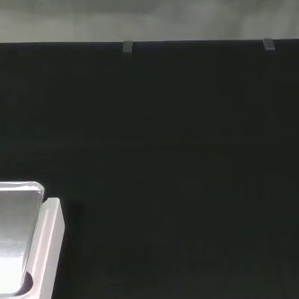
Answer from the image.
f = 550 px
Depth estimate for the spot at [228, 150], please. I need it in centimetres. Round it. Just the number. 79
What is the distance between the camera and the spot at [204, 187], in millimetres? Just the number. 728
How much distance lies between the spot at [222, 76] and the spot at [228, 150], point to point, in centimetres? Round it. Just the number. 20
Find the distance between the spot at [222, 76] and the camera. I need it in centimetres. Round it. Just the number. 95
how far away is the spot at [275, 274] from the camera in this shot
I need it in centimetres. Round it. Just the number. 61
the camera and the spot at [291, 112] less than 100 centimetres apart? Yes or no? yes
